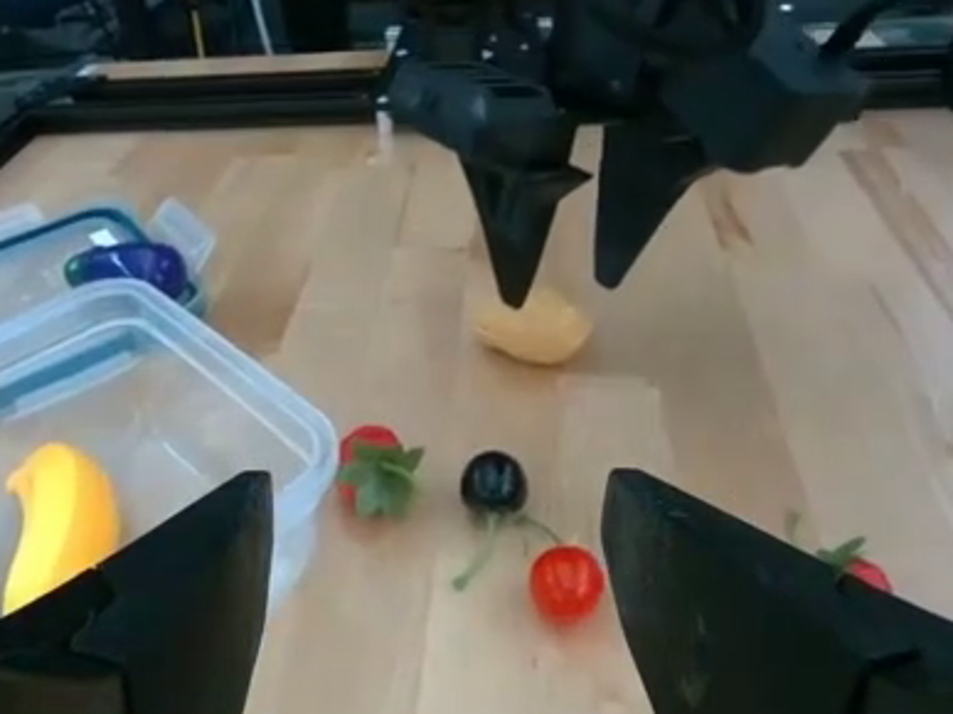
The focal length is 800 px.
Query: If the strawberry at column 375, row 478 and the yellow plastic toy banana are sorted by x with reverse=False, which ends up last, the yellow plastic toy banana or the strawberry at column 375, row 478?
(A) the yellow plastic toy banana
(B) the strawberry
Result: B
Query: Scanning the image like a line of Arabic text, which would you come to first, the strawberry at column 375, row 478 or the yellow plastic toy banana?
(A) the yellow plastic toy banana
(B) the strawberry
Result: B
